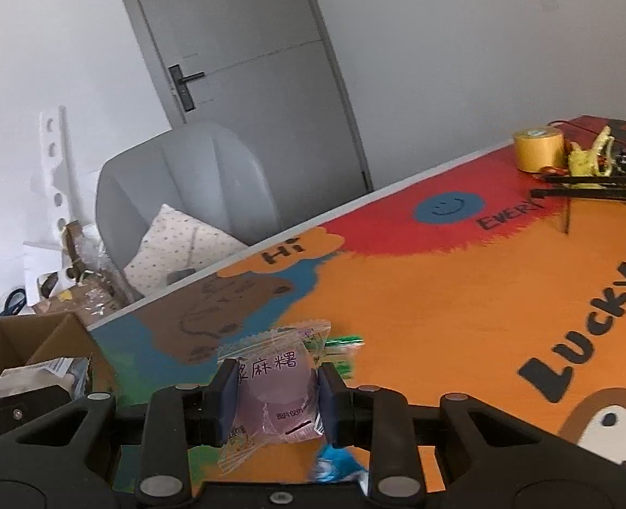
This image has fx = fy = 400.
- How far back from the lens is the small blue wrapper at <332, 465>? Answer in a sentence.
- The range from the camera to the small blue wrapper at <332, 465> is 199 mm.
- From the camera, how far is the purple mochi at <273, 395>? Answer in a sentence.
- Along the camera's viewing axis, the purple mochi at <273, 395> is 121 mm out.
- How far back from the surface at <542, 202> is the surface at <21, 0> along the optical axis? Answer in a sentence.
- The additional distance from the camera to the surface at <21, 0>, beyond the surface at <542, 202>, is 804 mm.
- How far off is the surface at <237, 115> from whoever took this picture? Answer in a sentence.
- Seen from the camera, the surface at <237, 115> lies at a depth of 1807 mm.
